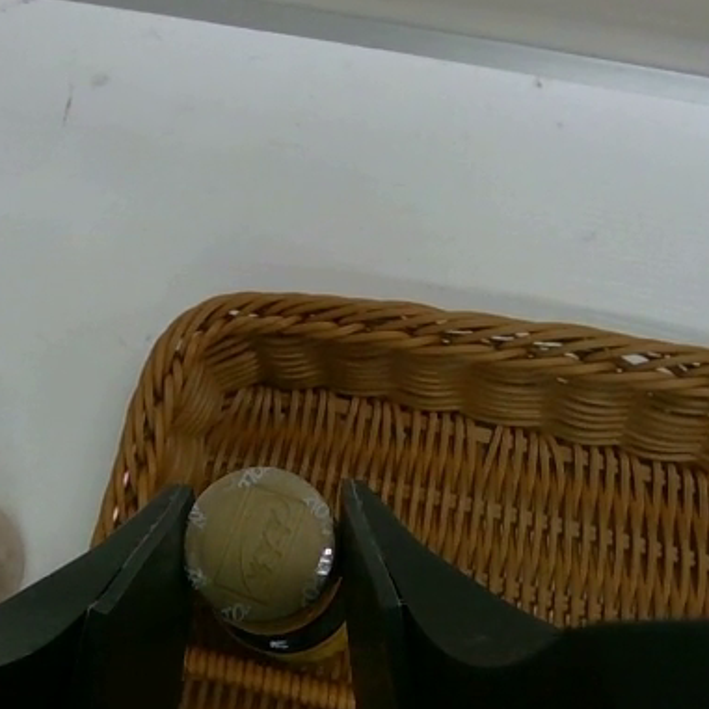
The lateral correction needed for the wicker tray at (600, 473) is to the right.
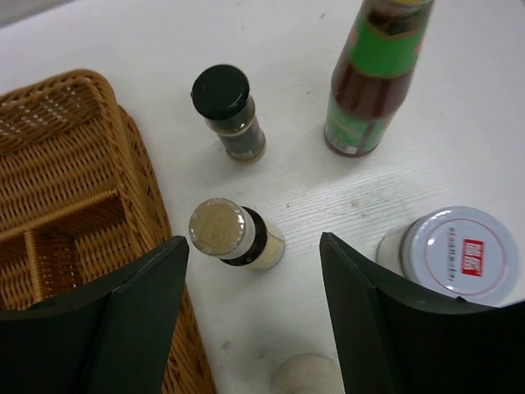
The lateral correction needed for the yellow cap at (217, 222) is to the left.
